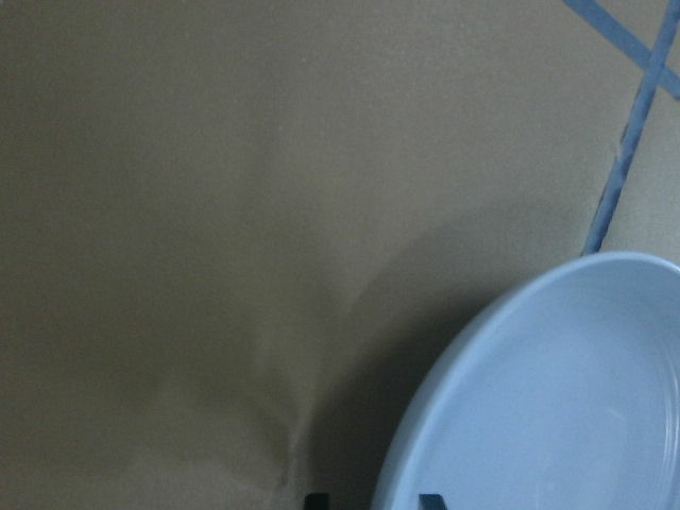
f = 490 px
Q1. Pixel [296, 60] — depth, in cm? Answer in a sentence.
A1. From where the picture was taken, pixel [296, 60] is about 16.8 centimeters away.

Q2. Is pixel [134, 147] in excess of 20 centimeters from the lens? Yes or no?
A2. No.

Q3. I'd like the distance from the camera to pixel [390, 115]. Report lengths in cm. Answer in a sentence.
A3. Pixel [390, 115] has a depth from the camera of 18.2 centimeters.

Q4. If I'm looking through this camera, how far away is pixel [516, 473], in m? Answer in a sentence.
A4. Pixel [516, 473] is at a depth of 0.207 meters.

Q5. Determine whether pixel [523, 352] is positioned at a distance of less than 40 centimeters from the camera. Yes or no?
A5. Yes.

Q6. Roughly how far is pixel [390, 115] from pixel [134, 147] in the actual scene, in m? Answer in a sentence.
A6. Pixel [134, 147] lies at a distance from pixel [390, 115] of about 0.089 meters.

